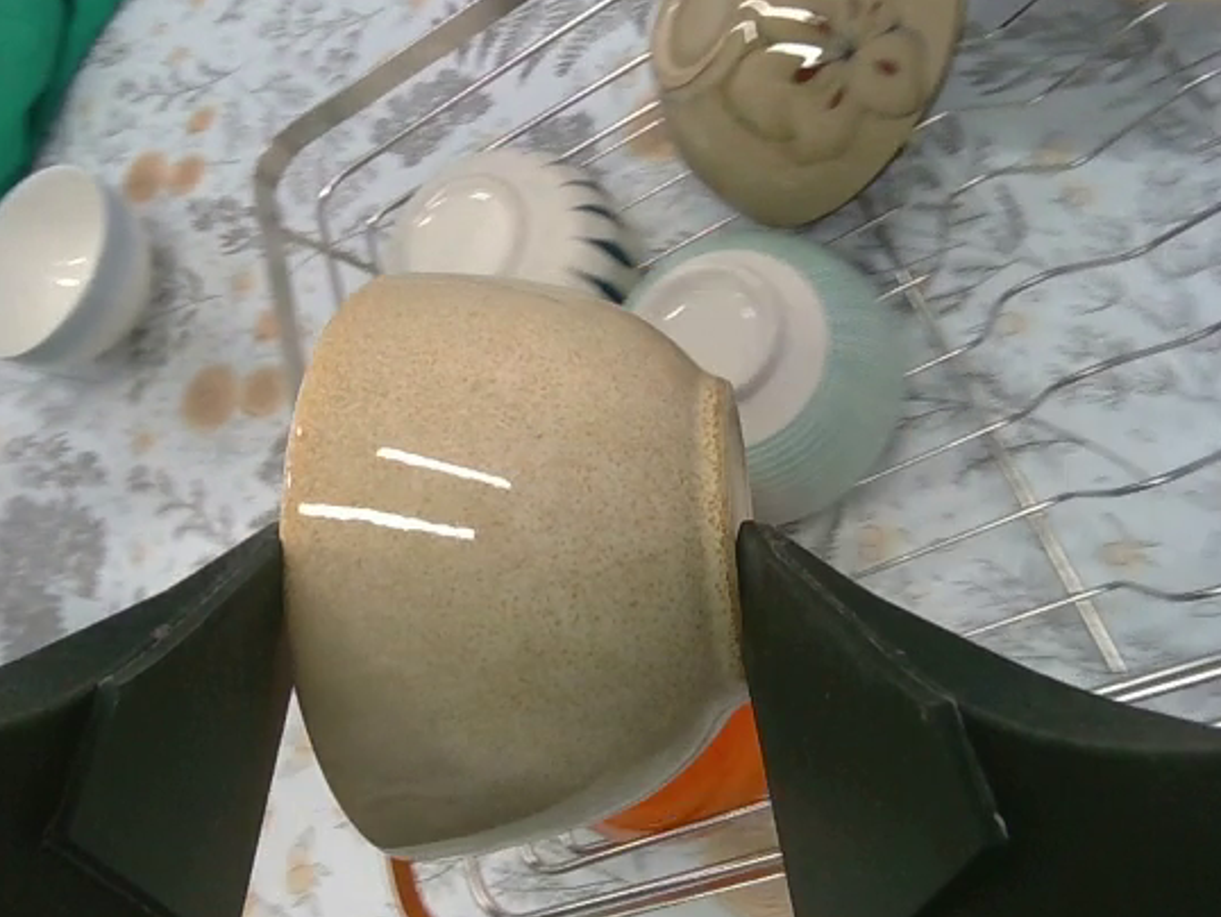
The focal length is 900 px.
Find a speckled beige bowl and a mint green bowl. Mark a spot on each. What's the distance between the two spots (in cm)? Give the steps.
Speckled beige bowl: pixel (518, 486), depth ≈ 13.2 cm
Mint green bowl: pixel (770, 312), depth ≈ 28.1 cm
Offset across the image ≈ 8.9 cm
Depth offset = 28.1 - 13.2 = 14.9 cm
Total distance = √(offset across the image² + depth offset²) = √(8.9² + 14.9²) = 17.4 cm
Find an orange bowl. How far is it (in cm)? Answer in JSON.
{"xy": [720, 781], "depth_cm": 27.5}
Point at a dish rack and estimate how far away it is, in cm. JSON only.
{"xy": [1058, 509], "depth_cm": 30.6}
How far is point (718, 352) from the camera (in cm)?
28.6
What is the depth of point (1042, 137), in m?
0.34
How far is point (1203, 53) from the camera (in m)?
0.32
